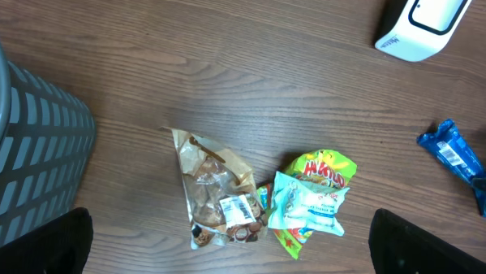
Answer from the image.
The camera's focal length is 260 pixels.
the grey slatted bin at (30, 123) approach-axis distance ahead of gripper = 4.3 inches
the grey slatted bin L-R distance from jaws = left 5.9 inches
